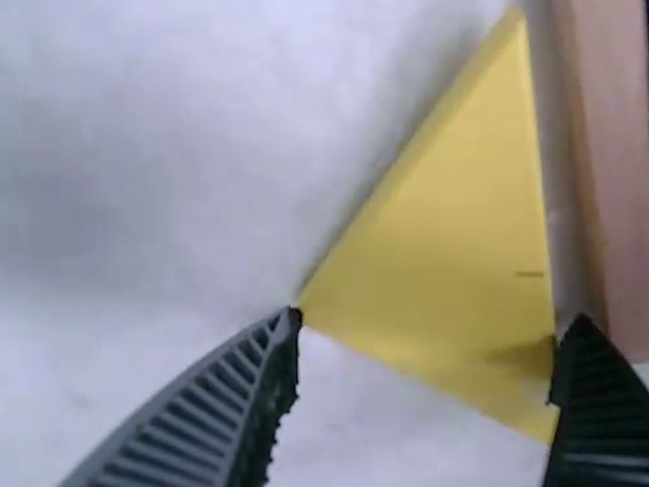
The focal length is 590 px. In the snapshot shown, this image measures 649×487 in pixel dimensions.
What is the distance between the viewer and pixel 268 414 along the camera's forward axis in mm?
103

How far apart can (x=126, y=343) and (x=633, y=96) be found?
0.111 meters

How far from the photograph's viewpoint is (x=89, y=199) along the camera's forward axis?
0.113m

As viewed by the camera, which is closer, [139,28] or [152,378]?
[139,28]

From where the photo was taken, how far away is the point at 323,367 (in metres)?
0.136

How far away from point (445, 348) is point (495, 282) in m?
0.020

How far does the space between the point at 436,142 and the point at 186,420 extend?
61 millimetres

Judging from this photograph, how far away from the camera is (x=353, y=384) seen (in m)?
0.138

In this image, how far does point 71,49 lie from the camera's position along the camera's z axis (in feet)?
0.321

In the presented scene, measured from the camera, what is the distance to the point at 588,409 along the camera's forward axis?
0.312 feet

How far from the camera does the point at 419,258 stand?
0.113m

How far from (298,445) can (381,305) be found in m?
0.051

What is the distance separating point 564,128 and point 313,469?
4.07 inches

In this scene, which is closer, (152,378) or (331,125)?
(331,125)

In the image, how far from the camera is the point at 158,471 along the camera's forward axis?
0.283ft

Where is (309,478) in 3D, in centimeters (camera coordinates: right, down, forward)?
(-0.4, 6.1, 15.7)

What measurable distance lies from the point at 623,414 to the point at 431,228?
43mm

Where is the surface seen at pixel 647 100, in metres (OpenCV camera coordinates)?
(0.052, -0.023, 0.094)

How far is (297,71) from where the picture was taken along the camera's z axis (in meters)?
0.099

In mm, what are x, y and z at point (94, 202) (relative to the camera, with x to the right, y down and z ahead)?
(-44, -8, 113)

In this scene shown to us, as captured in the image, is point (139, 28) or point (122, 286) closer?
point (139, 28)
